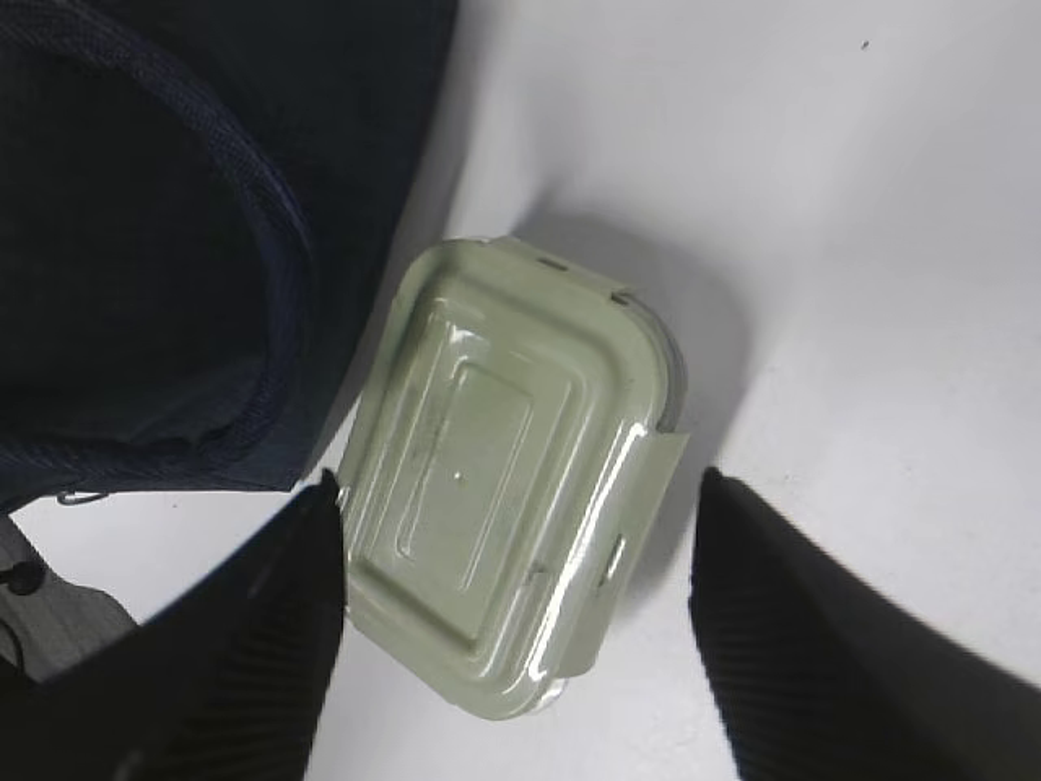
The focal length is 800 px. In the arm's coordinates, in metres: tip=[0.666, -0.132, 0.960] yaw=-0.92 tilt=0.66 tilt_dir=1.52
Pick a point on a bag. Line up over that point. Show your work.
Bag: pixel (148, 244)
Spot straight below the gripper: (764, 427)
Error right in the picture ≈ -0.141 m
Error up in the picture ≈ 0.056 m
Picture right, in the arm's axes = (cos(yaw), sin(yaw)) = (cos(-0.92), sin(-0.92)) = (0.606, -0.796)
Picture up, in the arm's axes = (-sin(yaw), cos(yaw)) = (0.796, 0.606)
Move = error right × picture right + error up × picture up = -0.141 × (0.606, -0.796) + 0.056 × (0.796, 0.606) = (-0.041, 0.146) m
New position = tip + move = (0.666, -0.132) + (-0.041, 0.146) = (0.625, 0.014) m
Length of the move = √((-0.041)² + 0.146²) = 0.152 m
Lined up already (within 0.02 m)? 0.152 ≥ 0.02, so no
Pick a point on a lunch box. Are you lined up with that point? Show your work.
Lunch box: pixel (474, 441)
Spot straight below the gripper: (764, 427)
Error right in the picture ≈ -0.077 m
Error up in the picture ≈ -0.003 m
Picture right, in the arm's axes = (cos(yaw), sin(yaw)) = (cos(-0.92), sin(-0.92)) = (0.606, -0.796)
Picture up, in the arm's axes = (-sin(yaw), cos(yaw)) = (0.796, 0.606)
Move = error right × picture right + error up × picture up = -0.077 × (0.606, -0.796) + (-0.003) × (0.796, 0.606) = (-0.049, 0.059) m
New position = tip + move = (0.666, -0.132) + (-0.049, 0.059) = (0.617, -0.073) m
Length of the move = √((-0.049)² + 0.059²) = 0.077 m
Lined up (within 0.02 m)? 0.077 ≥ 0.02, so no
